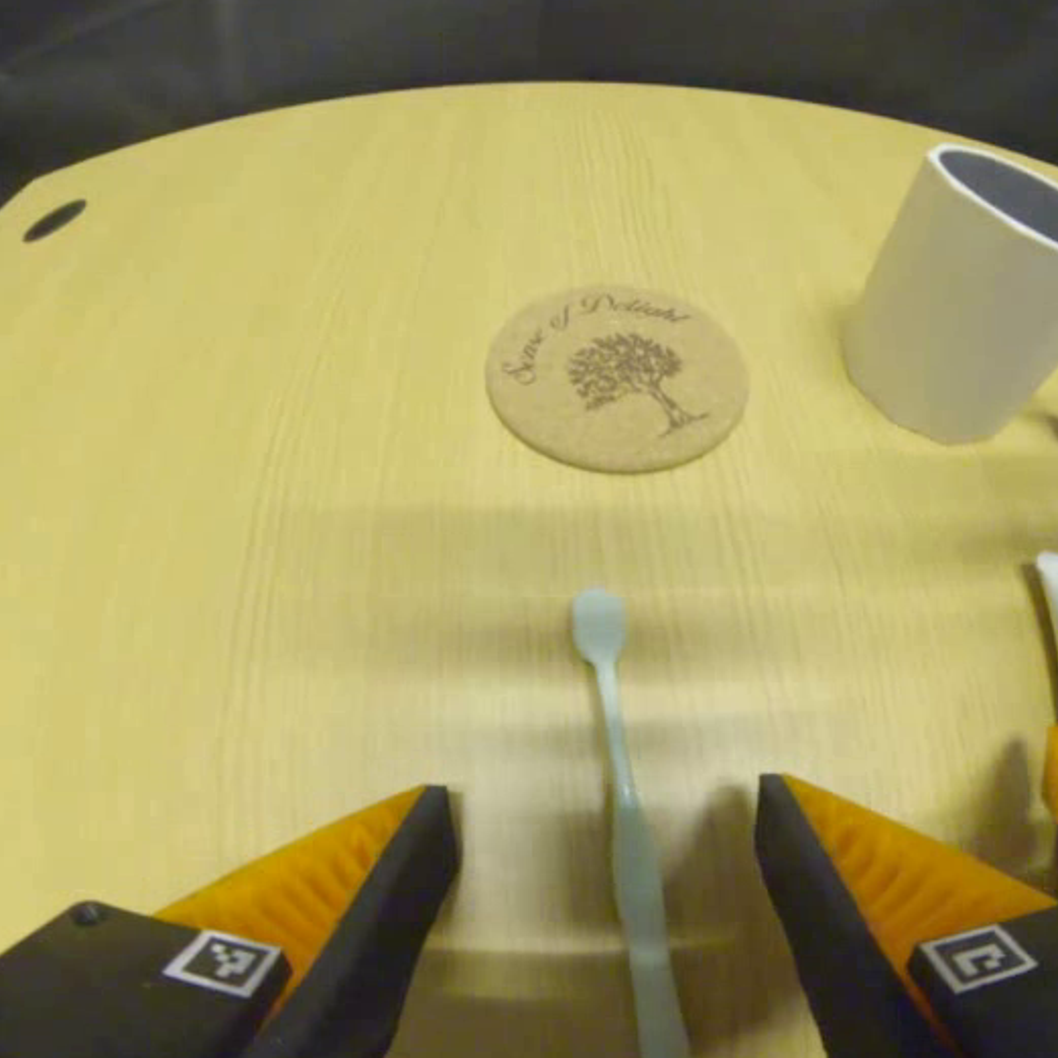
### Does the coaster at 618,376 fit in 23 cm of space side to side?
yes

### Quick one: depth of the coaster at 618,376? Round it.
around 0.23 m

